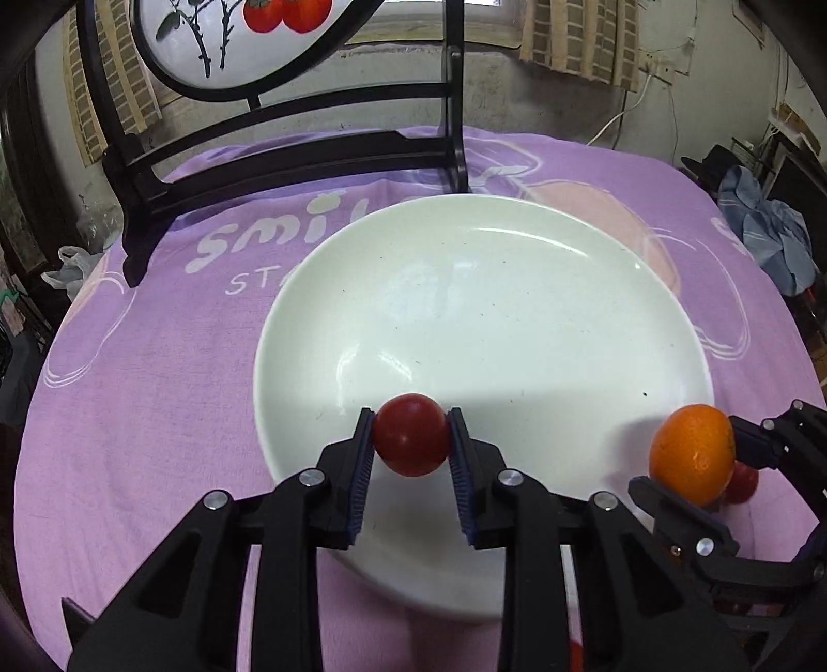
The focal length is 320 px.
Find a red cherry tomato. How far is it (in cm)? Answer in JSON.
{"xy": [409, 434], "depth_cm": 10.4}
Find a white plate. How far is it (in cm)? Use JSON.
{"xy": [509, 311], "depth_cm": 18.8}
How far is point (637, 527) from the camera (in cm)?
5.2
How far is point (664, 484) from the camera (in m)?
0.086
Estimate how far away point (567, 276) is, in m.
0.200
